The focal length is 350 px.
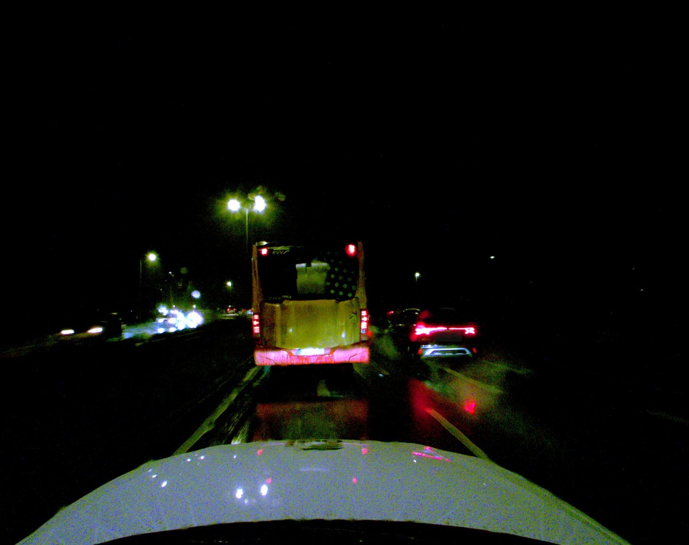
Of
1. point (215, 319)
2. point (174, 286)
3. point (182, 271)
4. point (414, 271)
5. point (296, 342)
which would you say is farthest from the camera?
point (182, 271)

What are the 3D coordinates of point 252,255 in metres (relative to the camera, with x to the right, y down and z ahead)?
(-1.92, -0.36, 7.20)

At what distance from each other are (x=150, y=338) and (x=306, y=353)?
4.54 m

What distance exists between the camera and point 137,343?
284 inches

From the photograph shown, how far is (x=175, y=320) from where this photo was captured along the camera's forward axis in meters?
35.9

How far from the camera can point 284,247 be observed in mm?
7293

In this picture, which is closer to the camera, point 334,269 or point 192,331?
point 334,269

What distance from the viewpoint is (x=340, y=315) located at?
725cm

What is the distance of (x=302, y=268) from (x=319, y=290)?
59cm

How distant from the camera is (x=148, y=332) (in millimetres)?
9433

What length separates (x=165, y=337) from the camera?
30.4 ft

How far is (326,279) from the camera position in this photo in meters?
7.27

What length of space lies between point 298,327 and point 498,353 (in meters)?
3.73

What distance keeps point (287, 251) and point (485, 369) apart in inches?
169

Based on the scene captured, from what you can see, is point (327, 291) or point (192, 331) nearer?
point (327, 291)

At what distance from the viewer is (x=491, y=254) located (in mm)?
32486

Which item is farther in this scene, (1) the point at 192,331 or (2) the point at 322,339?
(1) the point at 192,331

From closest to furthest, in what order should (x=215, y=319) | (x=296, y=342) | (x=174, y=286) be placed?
(x=296, y=342) → (x=215, y=319) → (x=174, y=286)

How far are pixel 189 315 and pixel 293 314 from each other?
46293 mm

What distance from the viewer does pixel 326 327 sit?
23.5ft

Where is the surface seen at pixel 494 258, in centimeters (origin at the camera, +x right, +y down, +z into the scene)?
(1301, -109, 3211)

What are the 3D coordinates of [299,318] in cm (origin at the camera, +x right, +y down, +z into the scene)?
(-92, 93, 714)

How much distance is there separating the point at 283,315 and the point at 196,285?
51.4m
